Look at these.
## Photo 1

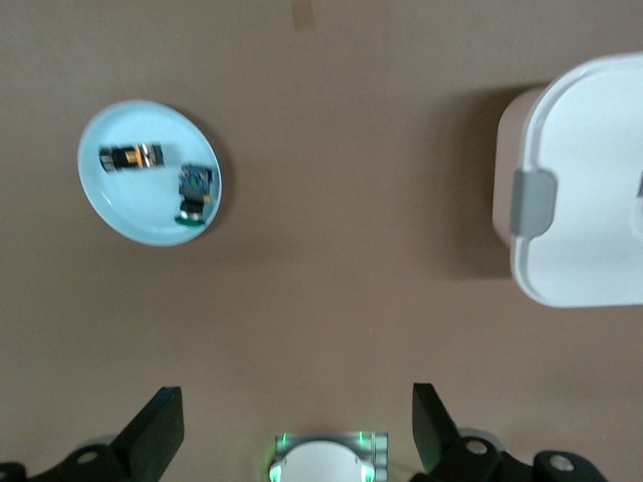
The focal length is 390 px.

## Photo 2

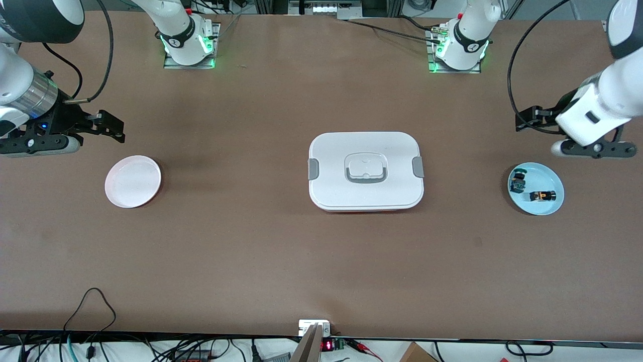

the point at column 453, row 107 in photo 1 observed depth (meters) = 0.47
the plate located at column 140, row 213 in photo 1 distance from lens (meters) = 0.53
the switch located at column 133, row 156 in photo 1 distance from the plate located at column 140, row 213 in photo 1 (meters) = 0.09
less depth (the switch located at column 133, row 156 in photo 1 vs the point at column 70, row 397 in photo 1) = switch located at column 133, row 156 in photo 1
